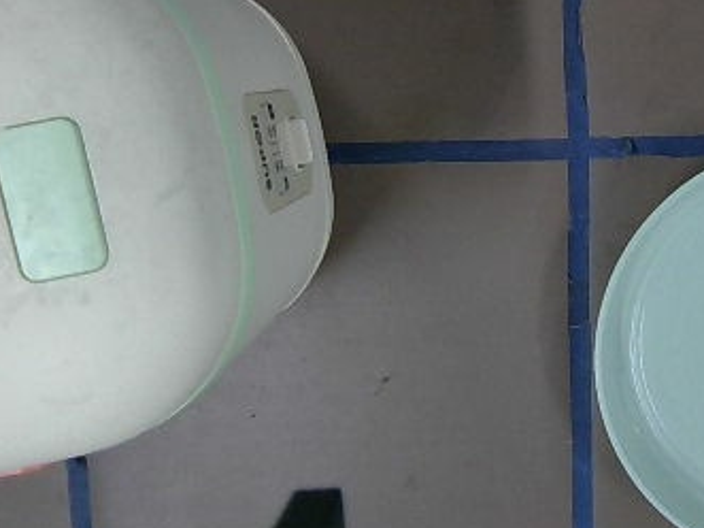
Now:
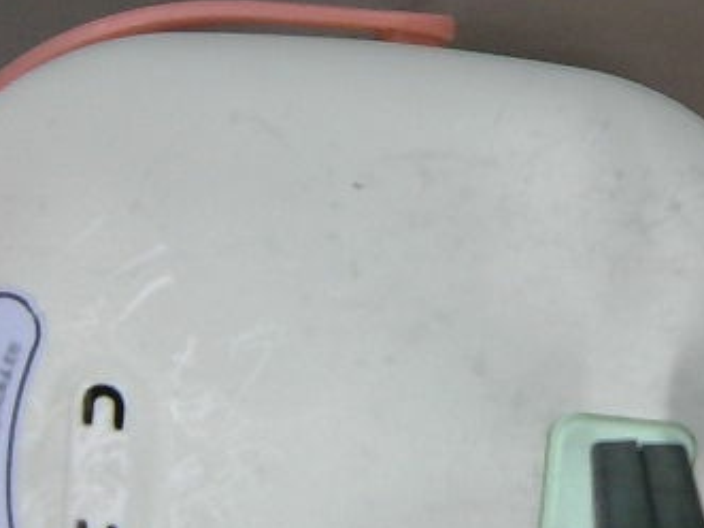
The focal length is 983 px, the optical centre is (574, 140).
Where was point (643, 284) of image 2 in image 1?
[15, 39]
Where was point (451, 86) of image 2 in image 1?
out of view
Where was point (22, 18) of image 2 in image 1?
out of view
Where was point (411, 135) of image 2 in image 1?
out of view
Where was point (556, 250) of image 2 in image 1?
out of view
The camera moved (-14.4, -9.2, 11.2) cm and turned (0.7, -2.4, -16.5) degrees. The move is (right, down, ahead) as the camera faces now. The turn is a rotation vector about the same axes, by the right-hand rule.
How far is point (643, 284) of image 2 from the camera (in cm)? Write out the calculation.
Same point in image 1: (15, 39)
Lens distortion: small
Corrected for the turn = (15, 39) rotated by (-0.7, 2.4, 16.5) degrees = (117, -92)
Shift in x = 117 - 643 = -526 px
Pixels from centre = 117 - 574 = -457 px
Depth = (focal length * move right - pixels from centre * move ahead) / shift = (983 * (-14.4) - (-457) * 11.2) / (-526) = (-14155.2 - (-5118.4)) / (-526) = -9036.8 / (-526) = 17.2 cm
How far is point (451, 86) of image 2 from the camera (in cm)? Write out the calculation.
Same point in image 1: out of view, so can't triangulate
Estimated depth ≈ 18.1 cm
